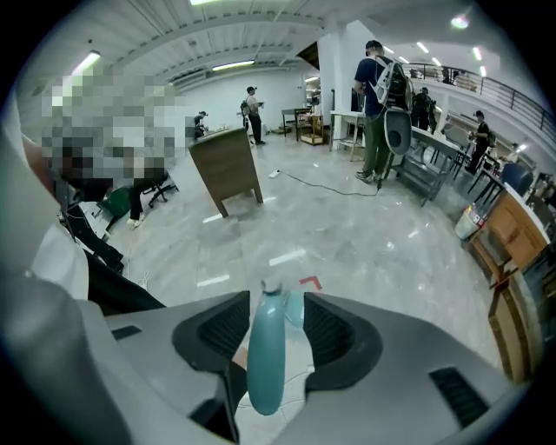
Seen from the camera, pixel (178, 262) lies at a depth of 40.0in.
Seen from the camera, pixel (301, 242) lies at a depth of 38.9in.
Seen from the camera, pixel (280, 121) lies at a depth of 171.6in.
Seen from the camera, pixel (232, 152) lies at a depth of 36.8in.
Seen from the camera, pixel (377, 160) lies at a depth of 51.7in.
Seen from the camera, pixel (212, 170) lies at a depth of 37.9in.
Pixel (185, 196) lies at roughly 72.8in from the camera.
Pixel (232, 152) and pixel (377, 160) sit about 66.5in from each other.
